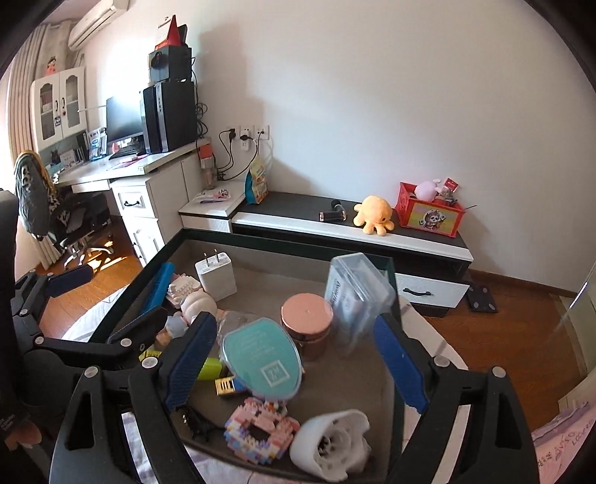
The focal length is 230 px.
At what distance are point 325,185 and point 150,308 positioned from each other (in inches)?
45.24

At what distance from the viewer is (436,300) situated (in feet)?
3.34

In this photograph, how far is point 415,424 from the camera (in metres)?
0.15

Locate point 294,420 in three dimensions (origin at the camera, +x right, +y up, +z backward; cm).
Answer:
(0.1, -13.4, -15.0)

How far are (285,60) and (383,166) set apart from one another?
762 mm

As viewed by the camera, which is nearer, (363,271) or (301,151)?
(363,271)

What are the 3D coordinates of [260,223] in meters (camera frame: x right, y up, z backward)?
(-0.151, 0.144, -1.020)

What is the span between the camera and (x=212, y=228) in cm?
107.4

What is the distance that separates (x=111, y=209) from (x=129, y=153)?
109.5cm

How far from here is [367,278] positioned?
0.585ft

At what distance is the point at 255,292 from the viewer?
0.28m

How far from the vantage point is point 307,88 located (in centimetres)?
92.1

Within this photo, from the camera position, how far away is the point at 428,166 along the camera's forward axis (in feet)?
3.30

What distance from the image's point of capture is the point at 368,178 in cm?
113.9

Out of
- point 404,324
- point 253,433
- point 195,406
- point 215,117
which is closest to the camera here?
point 253,433

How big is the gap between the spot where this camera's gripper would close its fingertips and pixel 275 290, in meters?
0.15

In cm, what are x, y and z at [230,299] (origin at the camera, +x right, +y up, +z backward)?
(-7.6, -5.4, -26.6)

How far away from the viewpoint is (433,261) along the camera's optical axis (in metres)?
0.97

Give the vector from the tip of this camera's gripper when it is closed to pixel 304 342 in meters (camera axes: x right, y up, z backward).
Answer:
(0.008, -0.038, -0.056)

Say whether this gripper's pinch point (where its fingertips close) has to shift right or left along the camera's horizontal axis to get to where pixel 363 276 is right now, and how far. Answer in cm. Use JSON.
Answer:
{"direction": "right", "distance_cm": 5.5}

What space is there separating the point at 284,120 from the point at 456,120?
92.7 centimetres

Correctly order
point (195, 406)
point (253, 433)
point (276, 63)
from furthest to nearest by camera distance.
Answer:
point (276, 63), point (195, 406), point (253, 433)

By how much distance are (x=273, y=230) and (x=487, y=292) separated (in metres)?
1.52

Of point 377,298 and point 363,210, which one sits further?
point 363,210

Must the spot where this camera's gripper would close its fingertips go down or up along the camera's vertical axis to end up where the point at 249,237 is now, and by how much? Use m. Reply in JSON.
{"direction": "up", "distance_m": 0.059}

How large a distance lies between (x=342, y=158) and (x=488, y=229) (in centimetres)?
106.5
